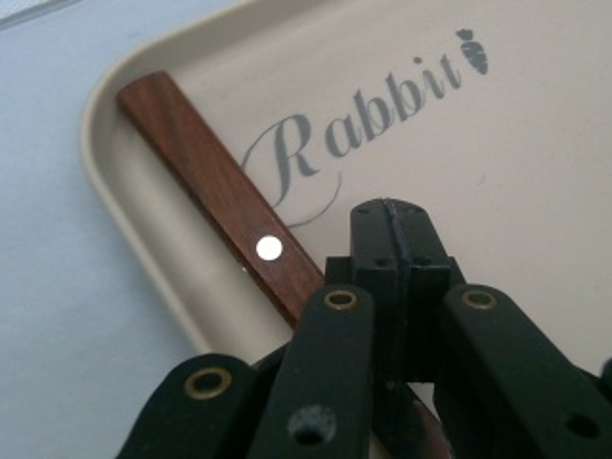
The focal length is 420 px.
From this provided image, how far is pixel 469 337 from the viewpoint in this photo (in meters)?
0.061

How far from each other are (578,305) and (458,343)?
6.9cm

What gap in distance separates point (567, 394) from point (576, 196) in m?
0.095

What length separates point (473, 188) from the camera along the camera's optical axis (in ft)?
0.396

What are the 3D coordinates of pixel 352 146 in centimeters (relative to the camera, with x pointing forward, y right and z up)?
(12.4, 1.4, 2.5)

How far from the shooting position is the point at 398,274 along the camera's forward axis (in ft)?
0.254

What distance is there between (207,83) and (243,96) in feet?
0.039

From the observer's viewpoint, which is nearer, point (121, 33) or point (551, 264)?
point (551, 264)

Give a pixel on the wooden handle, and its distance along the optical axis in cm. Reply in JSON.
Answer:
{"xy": [218, 201], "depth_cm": 10.7}

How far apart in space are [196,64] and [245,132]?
28mm

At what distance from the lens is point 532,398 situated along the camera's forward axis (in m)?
0.048

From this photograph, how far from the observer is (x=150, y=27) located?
14.3 centimetres

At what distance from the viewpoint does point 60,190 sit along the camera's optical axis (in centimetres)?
12.0

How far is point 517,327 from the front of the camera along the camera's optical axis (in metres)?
0.062

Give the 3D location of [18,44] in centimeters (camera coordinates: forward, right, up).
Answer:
(13.8, -9.0, 5.8)

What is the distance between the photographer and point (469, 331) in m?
0.062

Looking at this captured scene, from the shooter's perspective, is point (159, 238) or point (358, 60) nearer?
point (159, 238)
